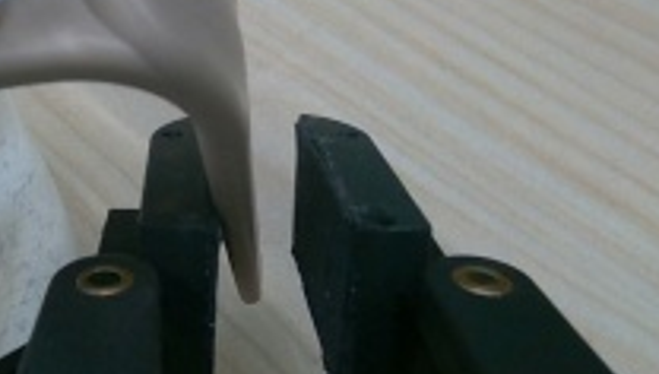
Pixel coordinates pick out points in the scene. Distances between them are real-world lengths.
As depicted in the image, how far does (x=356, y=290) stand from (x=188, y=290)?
0.018 metres

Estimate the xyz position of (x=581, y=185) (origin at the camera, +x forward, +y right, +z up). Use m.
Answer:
(0.152, 0.050, 0.001)

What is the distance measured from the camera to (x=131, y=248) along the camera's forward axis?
0.252 feet

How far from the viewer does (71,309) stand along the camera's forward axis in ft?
0.204

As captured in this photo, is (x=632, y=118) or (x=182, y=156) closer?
(x=182, y=156)

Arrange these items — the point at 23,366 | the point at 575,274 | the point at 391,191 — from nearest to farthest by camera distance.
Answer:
1. the point at 23,366
2. the point at 391,191
3. the point at 575,274

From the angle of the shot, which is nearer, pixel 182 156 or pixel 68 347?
pixel 68 347

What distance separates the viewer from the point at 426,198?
146mm

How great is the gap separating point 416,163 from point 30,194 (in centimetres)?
7.8

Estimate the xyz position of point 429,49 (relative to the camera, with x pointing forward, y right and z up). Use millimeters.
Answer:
(163, 22, 32)

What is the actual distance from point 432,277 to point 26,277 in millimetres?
73

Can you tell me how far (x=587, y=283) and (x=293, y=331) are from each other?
2.21 inches

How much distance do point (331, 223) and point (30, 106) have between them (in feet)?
0.290

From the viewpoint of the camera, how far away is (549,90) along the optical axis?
16.2 centimetres

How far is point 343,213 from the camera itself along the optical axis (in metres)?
0.078

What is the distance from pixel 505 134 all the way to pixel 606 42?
0.122 ft

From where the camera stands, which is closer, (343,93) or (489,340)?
(489,340)

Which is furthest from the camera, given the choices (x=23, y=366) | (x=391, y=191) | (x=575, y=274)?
(x=575, y=274)

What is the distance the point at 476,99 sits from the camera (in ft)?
0.519

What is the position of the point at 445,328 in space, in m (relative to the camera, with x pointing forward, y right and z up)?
(0.069, 0.010, -0.013)

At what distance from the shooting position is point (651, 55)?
16.9cm

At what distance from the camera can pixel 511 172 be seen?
0.151 m

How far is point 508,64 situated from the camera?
0.163 m
